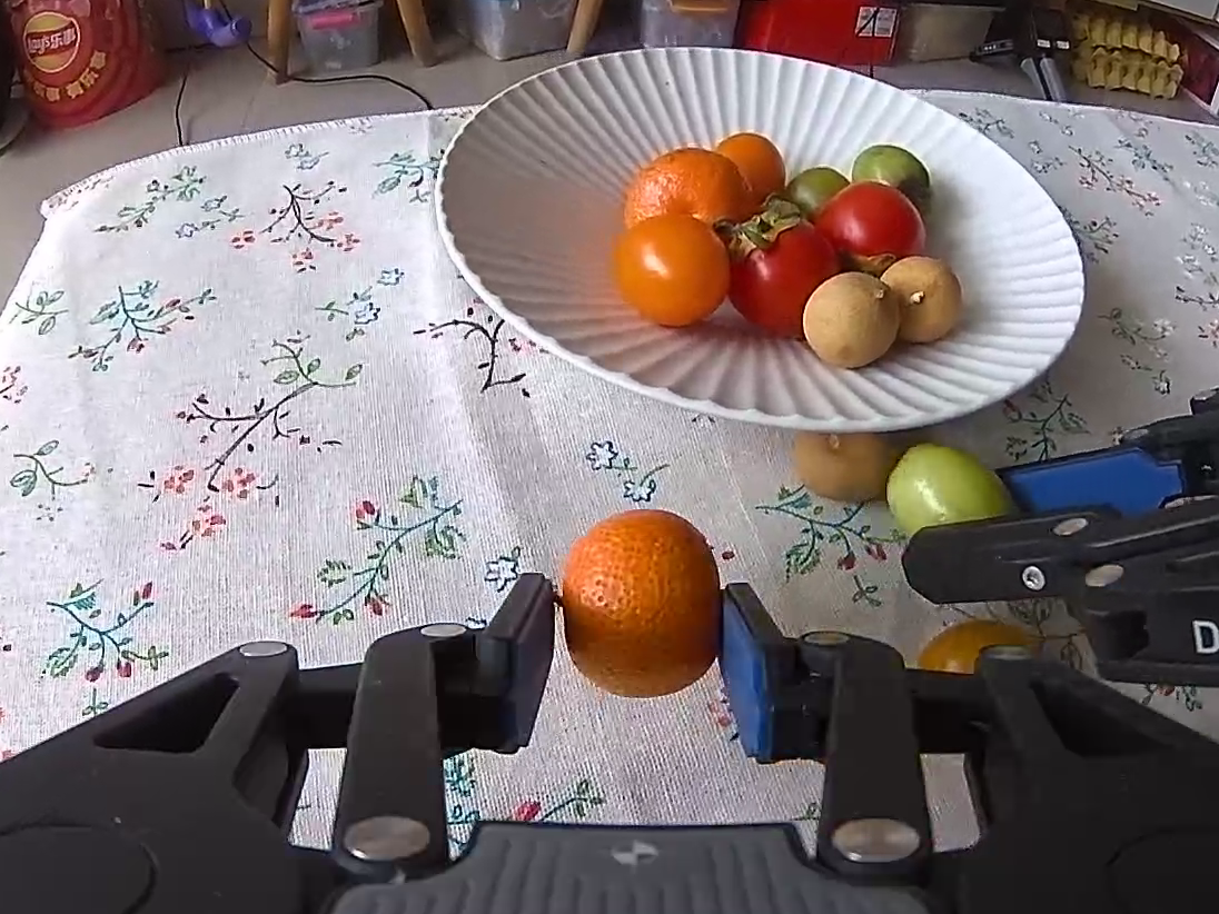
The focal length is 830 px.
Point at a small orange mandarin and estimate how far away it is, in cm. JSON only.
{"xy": [642, 604], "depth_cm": 13.7}
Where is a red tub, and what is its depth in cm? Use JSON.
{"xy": [72, 26], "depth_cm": 87.6}
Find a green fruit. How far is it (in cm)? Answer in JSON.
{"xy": [944, 488], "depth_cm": 18.1}
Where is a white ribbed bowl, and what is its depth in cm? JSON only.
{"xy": [535, 169], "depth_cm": 26.9}
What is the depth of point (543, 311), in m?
0.210
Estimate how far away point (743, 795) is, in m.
0.165
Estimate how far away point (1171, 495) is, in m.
0.157
